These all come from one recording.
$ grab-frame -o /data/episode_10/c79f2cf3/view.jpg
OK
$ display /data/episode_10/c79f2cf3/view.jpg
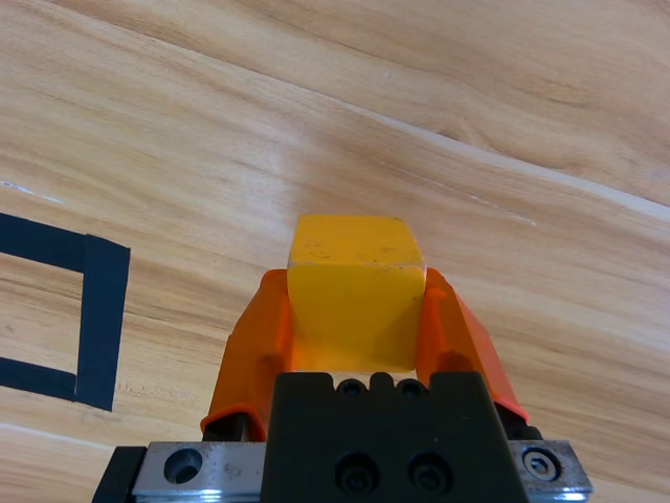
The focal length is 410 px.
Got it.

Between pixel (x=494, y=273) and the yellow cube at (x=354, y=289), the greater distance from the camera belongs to pixel (x=494, y=273).
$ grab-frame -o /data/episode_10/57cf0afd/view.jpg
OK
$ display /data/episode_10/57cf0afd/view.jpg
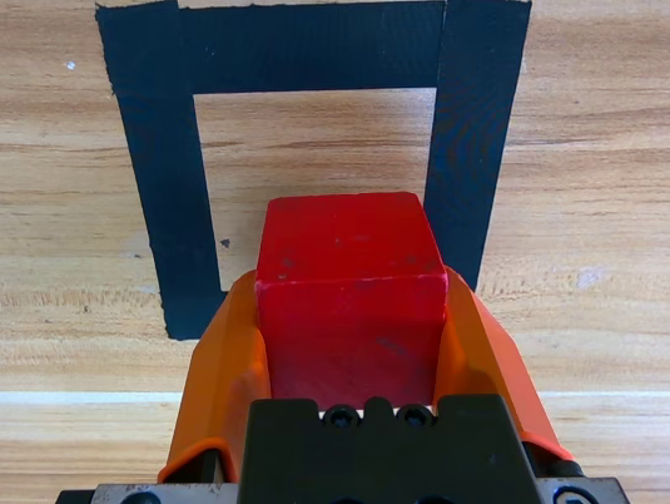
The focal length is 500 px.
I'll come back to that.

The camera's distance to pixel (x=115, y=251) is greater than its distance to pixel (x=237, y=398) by 0.056 metres.
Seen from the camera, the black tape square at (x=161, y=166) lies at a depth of 0.136 metres.
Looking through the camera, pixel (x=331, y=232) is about 0.119 metres away.
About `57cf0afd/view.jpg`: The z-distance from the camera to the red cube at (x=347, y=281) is 0.105 metres.
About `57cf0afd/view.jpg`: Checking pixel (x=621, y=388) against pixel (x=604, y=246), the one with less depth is pixel (x=604, y=246).
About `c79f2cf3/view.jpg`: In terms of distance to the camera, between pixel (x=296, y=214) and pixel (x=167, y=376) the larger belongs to pixel (x=167, y=376).
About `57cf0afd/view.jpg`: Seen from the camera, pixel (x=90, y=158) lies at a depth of 0.134 metres.
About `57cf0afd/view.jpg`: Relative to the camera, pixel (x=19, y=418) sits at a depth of 0.190 metres.
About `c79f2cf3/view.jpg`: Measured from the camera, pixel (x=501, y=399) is 0.089 metres away.
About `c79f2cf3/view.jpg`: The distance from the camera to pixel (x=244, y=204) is 0.175 metres.
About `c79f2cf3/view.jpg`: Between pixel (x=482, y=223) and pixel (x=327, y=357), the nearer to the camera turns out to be pixel (x=327, y=357).
